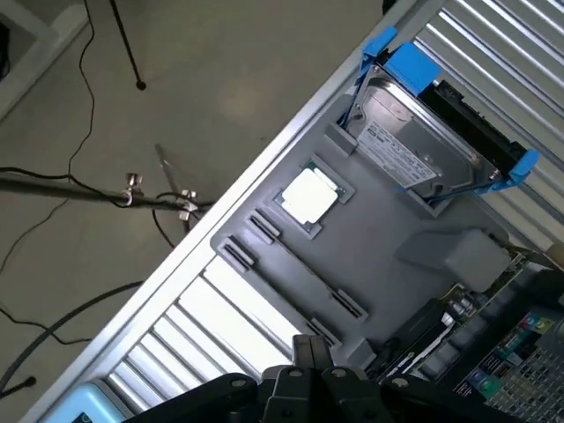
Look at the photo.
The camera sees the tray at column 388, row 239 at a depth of 33.6 cm.
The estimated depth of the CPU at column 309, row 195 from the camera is 33.0 cm.
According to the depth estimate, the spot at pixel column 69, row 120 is 127.2 cm from the camera.
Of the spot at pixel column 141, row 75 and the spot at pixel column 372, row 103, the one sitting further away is the spot at pixel column 141, row 75.
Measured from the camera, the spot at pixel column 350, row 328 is 33.3 cm away.
